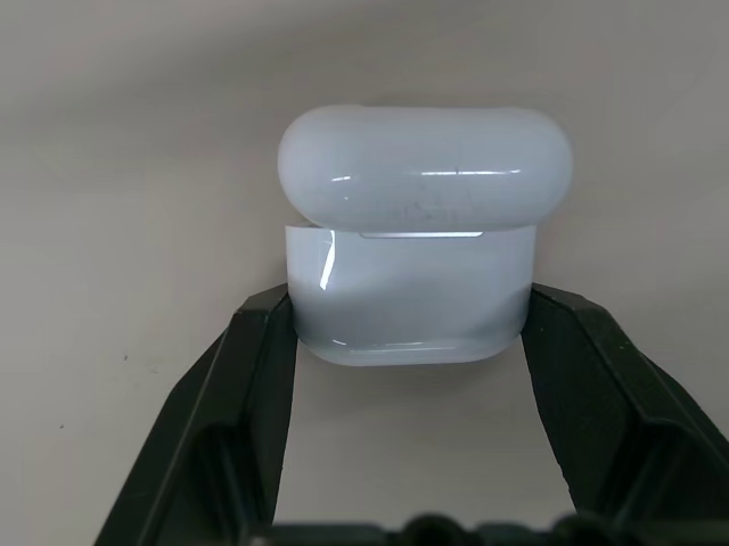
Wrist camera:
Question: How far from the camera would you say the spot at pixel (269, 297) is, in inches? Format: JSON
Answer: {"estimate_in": 3.5}

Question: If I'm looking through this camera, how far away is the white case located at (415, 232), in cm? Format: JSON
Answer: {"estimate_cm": 7.8}

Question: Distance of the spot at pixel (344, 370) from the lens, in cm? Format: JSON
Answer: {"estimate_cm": 9.5}

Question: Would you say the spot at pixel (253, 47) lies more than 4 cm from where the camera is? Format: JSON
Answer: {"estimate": true}

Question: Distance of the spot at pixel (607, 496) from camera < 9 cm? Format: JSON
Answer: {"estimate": true}

